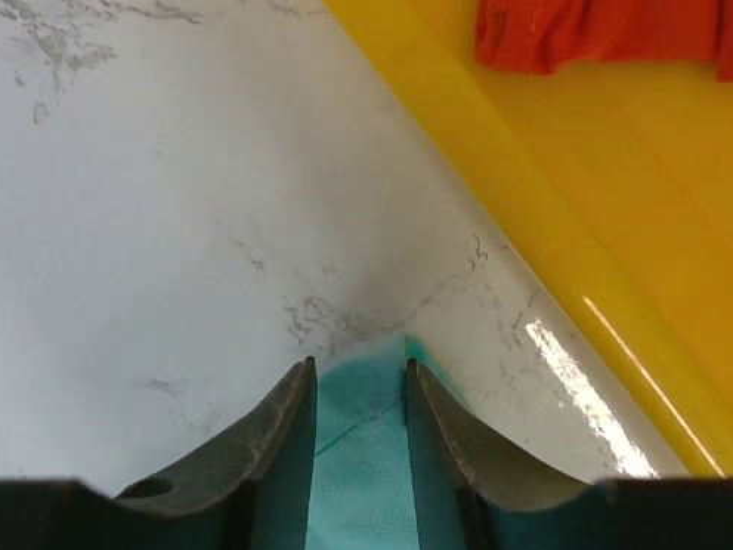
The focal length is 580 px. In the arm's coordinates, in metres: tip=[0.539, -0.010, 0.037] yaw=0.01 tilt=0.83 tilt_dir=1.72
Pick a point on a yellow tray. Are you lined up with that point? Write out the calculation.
Yellow tray: at (670, 198)
Where the gripper would land if lowered vertically: (370, 364)
Gap right in the image ≈ 0.080 m
Gap up in the image ≈ 0.045 m
Image right, in the arm's axes = (cos(yaw), sin(yaw)) = (cos(0.01), sin(0.01)) = (1.000, 0.010)
Image up, in the arm's axes = (-sin(yaw), cos(yaw)) = (-0.010, 1.000)
Move = gap right × image right + gap up × image up = 0.080 × (1.000, 0.010) + 0.045 × (-0.010, 1.000) = (0.080, 0.046) m
Target = tip + move = (0.539, -0.010) + (0.080, 0.046) = (0.619, 0.036) m
Length of the move = √(0.080² + 0.046²) = 0.092 m
Lined up (within 0.02 m)? 0.092 ≥ 0.02, so no
